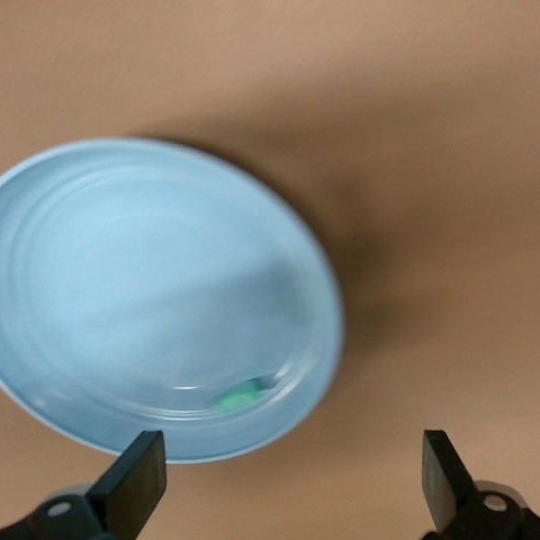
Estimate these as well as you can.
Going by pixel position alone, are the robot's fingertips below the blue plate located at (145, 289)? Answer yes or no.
yes

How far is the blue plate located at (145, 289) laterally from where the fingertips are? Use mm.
89 millimeters left

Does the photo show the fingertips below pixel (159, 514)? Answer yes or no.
no

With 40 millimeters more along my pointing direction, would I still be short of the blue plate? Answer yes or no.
yes

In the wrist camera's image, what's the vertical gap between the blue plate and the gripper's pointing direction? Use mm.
47 millimeters up

